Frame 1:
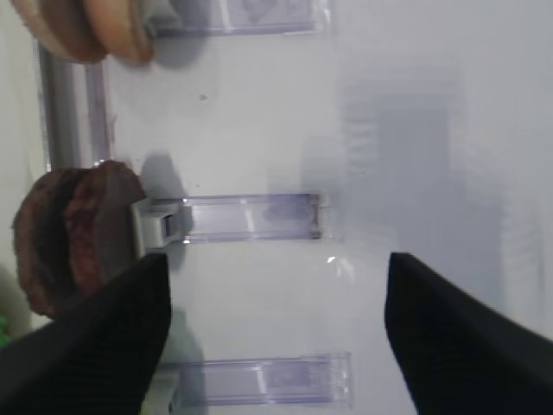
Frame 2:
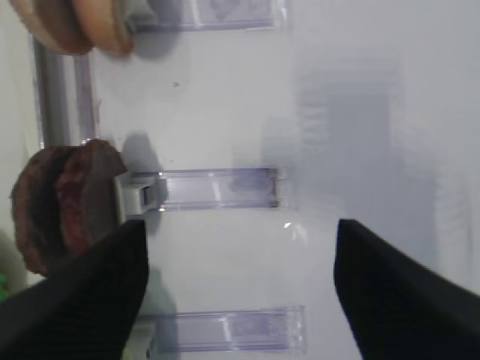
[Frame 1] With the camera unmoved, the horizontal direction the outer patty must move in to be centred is right.
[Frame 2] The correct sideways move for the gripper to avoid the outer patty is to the right.
